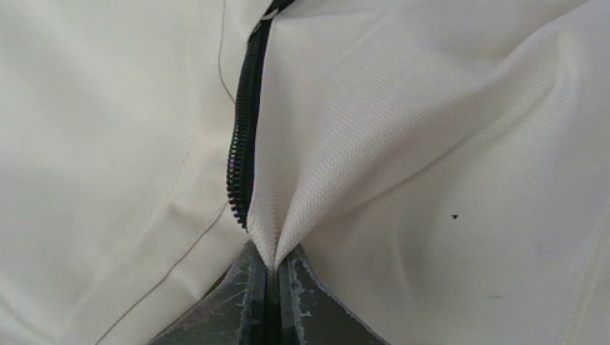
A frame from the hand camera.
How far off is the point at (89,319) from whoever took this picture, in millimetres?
It's 229 mm away.
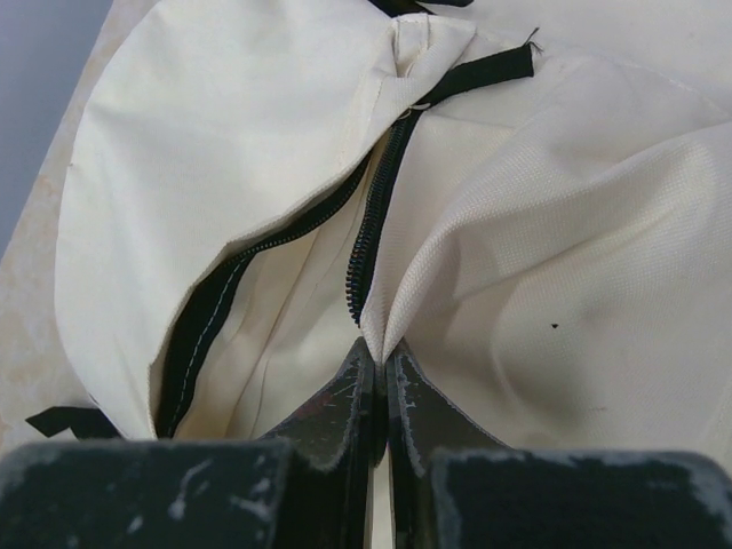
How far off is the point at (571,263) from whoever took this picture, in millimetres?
It's 180 mm away.
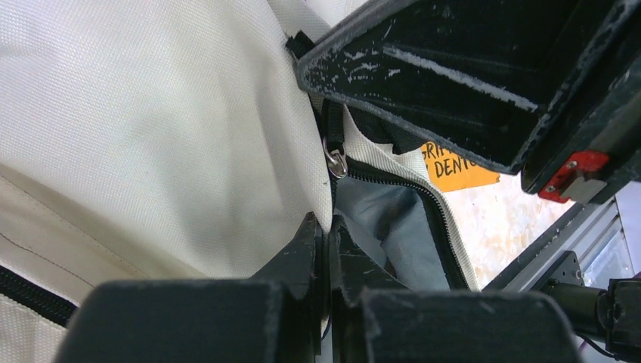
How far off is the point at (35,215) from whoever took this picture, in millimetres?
It's 127 mm away.
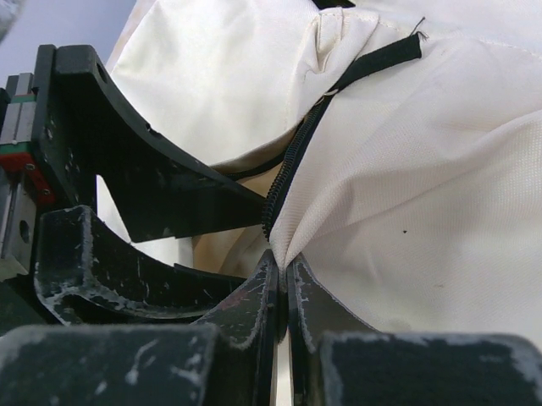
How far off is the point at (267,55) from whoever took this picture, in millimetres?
It's 243 mm away.
